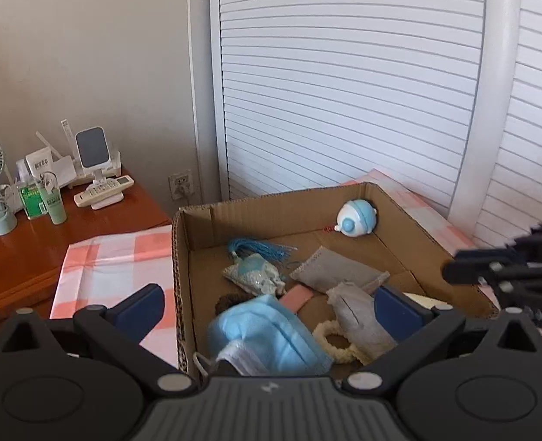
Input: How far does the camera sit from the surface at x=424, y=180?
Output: 0.523 m
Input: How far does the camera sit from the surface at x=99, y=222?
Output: 0.561 m
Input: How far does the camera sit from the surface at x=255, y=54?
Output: 0.736 m
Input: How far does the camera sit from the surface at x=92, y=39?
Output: 0.650 m
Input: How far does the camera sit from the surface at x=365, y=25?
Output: 0.480 m
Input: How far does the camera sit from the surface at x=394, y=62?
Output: 0.475 m
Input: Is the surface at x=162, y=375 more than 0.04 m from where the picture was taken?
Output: yes
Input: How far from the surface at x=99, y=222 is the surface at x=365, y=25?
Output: 0.615 m
